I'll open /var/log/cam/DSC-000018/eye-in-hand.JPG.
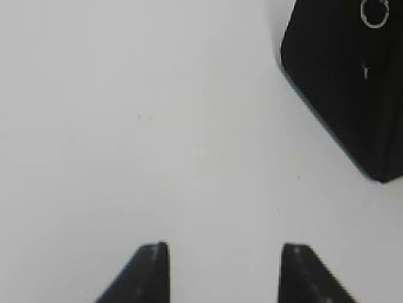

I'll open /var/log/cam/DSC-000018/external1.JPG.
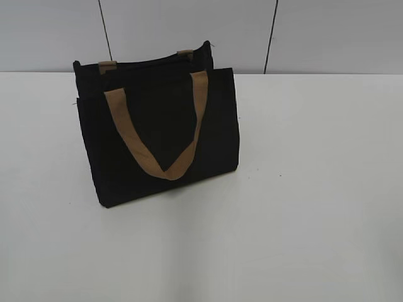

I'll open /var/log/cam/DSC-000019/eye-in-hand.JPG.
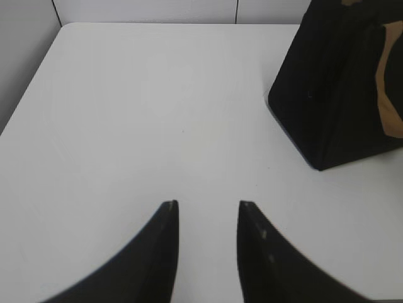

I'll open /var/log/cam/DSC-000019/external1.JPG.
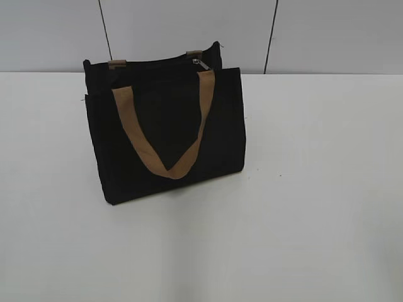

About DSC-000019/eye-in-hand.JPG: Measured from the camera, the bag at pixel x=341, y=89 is 34.7 cm away.
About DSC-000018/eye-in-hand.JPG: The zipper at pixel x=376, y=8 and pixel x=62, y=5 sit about 30.6 cm from each other.
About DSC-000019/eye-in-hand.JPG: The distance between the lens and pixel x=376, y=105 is 37.3 cm.
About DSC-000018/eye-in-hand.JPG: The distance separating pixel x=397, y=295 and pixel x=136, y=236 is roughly 17.8 cm.
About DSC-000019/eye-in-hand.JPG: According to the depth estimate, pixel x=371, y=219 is 39.1 cm from the camera.
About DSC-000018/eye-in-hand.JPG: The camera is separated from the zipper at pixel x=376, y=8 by 37.4 cm.
